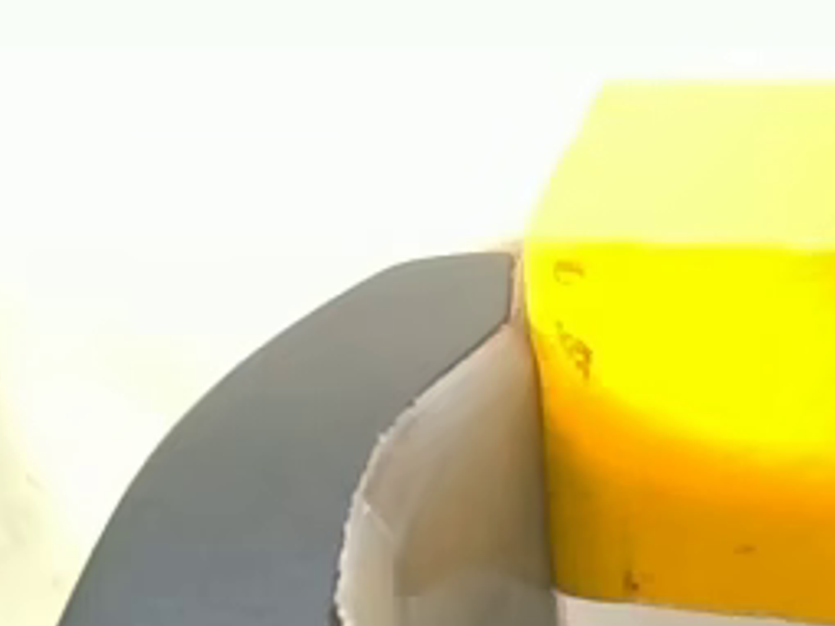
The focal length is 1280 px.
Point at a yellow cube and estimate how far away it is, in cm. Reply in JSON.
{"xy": [764, 270], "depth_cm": 10.0}
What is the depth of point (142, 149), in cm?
15.9
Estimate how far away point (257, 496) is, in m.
0.090
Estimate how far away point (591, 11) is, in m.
0.137
